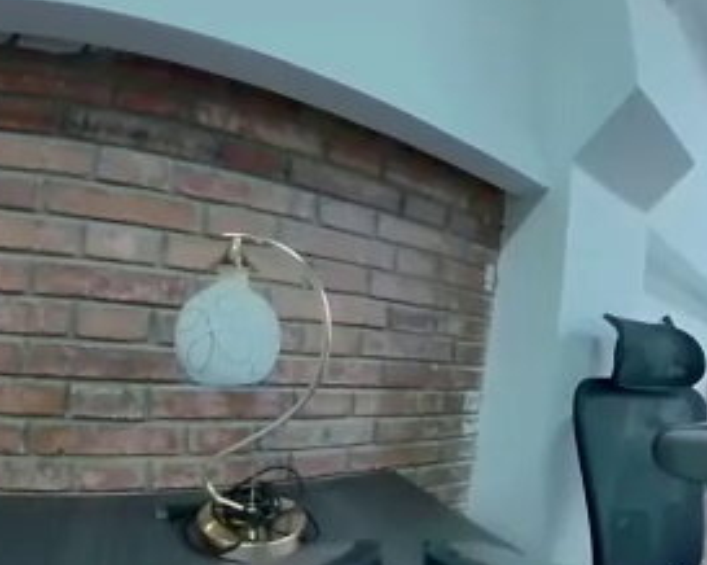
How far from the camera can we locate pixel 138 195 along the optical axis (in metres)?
0.579

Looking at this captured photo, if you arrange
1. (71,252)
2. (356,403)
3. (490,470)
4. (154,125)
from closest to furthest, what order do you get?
(71,252)
(154,125)
(356,403)
(490,470)

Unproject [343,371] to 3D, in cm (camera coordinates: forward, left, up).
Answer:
(72.3, 2.2, -16.7)

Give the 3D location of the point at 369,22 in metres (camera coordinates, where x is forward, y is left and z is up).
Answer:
(0.610, -0.015, 0.434)

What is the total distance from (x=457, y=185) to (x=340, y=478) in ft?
2.225

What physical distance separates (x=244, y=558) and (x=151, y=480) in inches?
9.61

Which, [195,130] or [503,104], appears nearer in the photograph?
[195,130]

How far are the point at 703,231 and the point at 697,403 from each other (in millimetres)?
1068

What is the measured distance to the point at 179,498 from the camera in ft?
1.730

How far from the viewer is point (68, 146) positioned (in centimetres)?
53.1

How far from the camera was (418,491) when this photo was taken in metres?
0.655

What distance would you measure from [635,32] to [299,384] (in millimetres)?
1011

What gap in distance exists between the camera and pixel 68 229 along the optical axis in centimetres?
52.9

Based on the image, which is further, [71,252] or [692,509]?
[692,509]

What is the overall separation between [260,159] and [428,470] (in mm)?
727

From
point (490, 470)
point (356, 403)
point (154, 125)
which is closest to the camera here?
point (154, 125)

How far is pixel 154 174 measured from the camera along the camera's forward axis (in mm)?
589

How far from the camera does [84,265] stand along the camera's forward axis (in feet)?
1.763

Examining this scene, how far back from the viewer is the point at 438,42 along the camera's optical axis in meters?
0.680

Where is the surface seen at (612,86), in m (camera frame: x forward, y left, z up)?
(0.694, -0.523, 0.435)

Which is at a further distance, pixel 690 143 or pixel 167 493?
pixel 690 143

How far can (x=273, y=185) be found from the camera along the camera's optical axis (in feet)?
2.227

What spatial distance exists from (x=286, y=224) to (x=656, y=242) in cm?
124.1
